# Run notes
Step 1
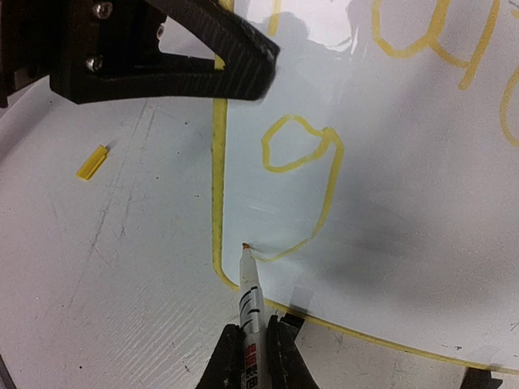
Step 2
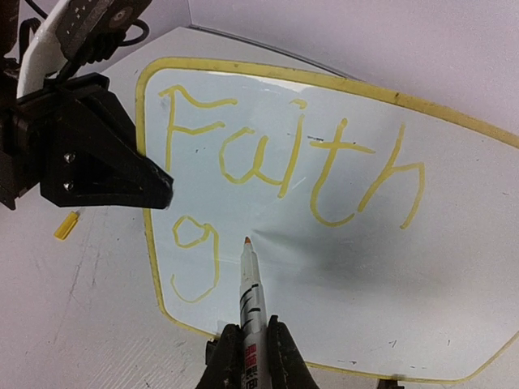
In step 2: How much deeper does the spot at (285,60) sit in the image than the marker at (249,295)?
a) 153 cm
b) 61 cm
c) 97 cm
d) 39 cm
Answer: d) 39 cm
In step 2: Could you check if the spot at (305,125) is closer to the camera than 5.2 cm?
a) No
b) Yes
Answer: a) No
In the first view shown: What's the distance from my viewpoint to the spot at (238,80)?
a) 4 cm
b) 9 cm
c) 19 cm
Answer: b) 9 cm
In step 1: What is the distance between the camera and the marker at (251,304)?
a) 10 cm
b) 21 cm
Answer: a) 10 cm
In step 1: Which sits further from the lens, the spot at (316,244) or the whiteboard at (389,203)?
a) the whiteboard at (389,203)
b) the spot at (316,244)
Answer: b) the spot at (316,244)
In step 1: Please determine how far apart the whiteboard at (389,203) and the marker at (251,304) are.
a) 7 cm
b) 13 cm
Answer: a) 7 cm
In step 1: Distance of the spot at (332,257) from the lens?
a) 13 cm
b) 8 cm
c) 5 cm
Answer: a) 13 cm
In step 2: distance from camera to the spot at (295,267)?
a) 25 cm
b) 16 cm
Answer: b) 16 cm
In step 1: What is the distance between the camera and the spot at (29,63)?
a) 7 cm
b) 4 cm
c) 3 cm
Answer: a) 7 cm
